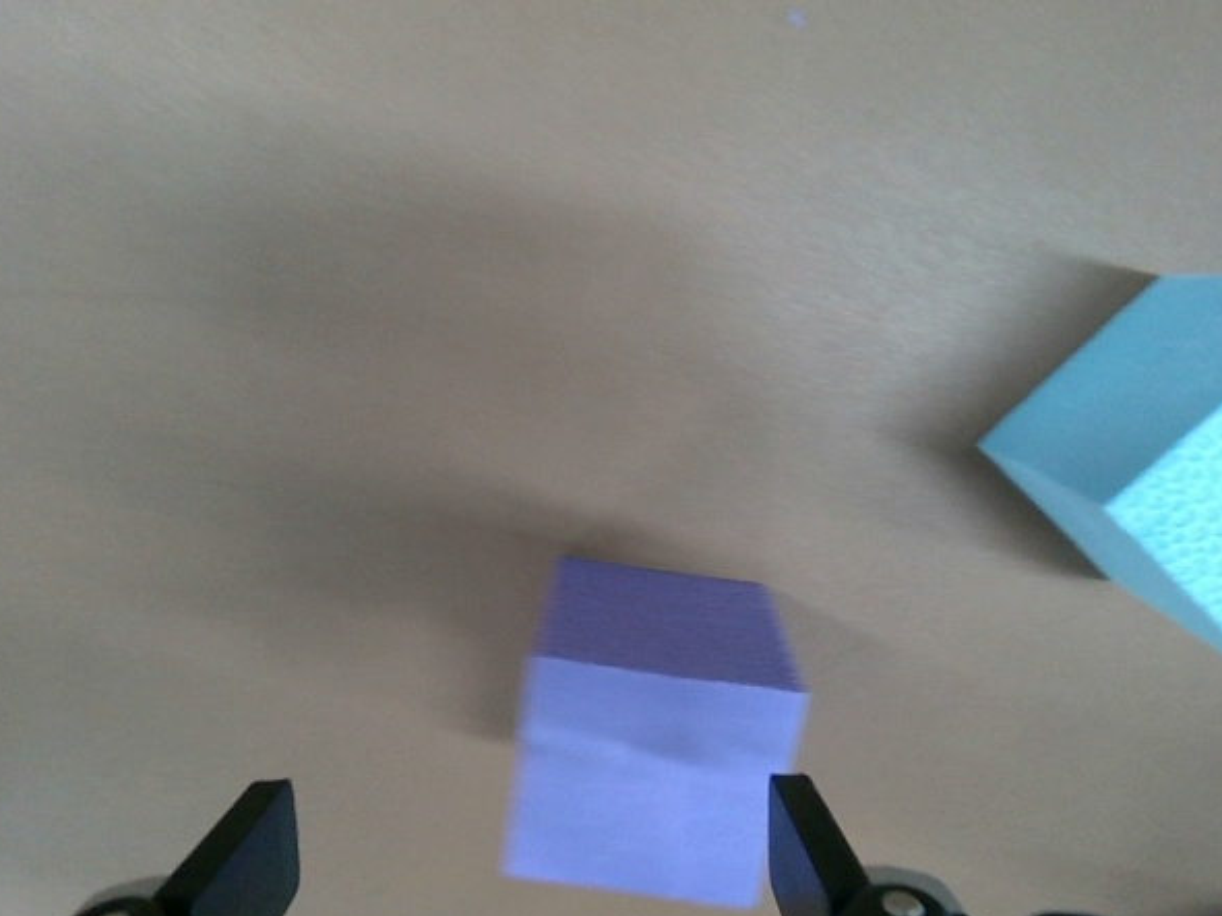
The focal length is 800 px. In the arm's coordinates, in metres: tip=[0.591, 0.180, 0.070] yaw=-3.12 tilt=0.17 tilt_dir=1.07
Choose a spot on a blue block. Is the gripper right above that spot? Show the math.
Blue block: at (666, 697)
Where the gripper would land: (545, 738)
Offset right in the picture ≈ 0.027 m
Offset up in the picture ≈ 0.010 m
Picture right, in the arm's axes = (cos(yaw), sin(yaw)) = (cos(-3.12), sin(-3.12)) = (-1.000, -0.022)
Picture up, in the arm's axes = (-sin(yaw), cos(yaw)) = (0.022, -1.000)
Move = offset right × picture right + offset up × picture up = 0.027 × (-1.000, -0.022) + 0.010 × (0.022, -1.000) = (-0.027, -0.011) m
New position = tip + move = (0.591, 0.180) + (-0.027, -0.011) = (0.564, 0.169) m
Distance to move = √((-0.027)² + (-0.011)²) = 0.029 m
Lined up (within 0.02 m)? 0.029 ≥ 0.02, so no
